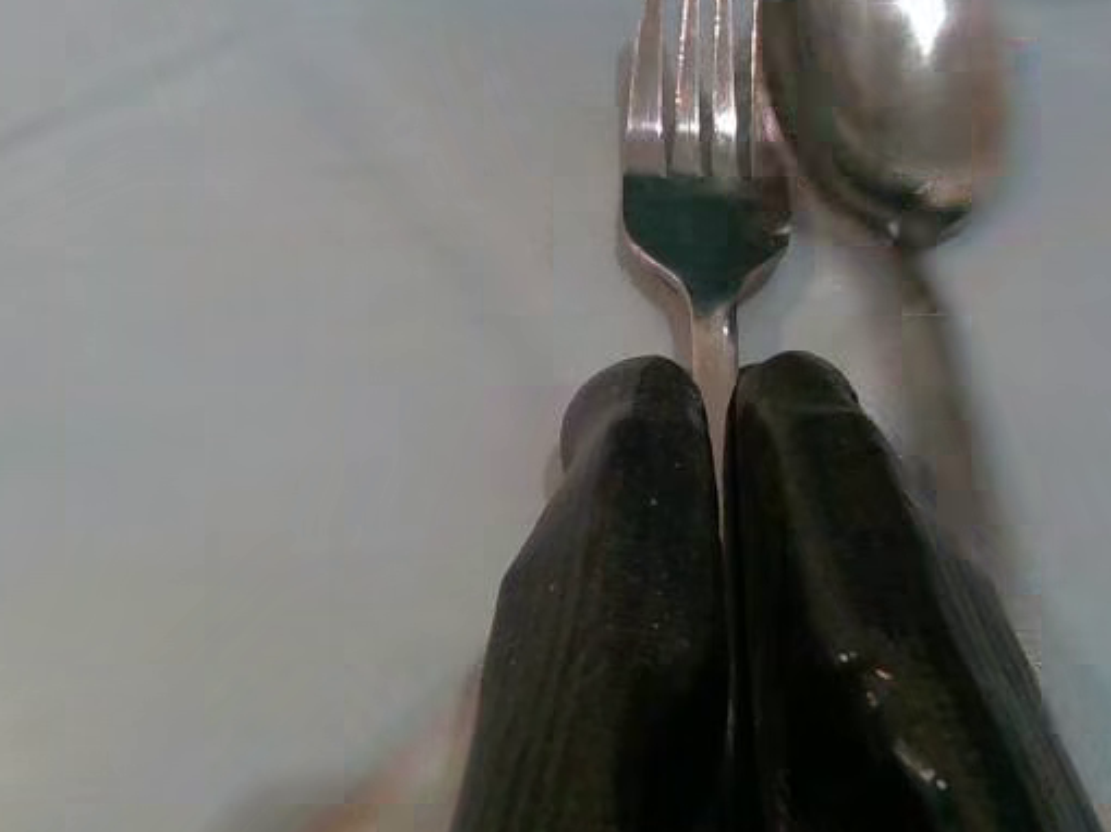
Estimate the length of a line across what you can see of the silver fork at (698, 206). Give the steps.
True span ~ 2.4 cm
Opposite edges: (621, 206), (789, 206)
Span in pixels = 789 - 621 = 168 px
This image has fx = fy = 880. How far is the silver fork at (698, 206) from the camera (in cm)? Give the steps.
Distance = focal length * true span / span in pixels = 880 * 2.4 / 168 = 12.6 cm
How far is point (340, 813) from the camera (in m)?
0.080
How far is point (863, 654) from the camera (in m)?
0.057
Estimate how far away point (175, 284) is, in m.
0.115
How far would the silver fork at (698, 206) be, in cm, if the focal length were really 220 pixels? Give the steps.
Distance = focal length * true span / span in pixels = 220 * 2.4 / 168 = 3.1 cm
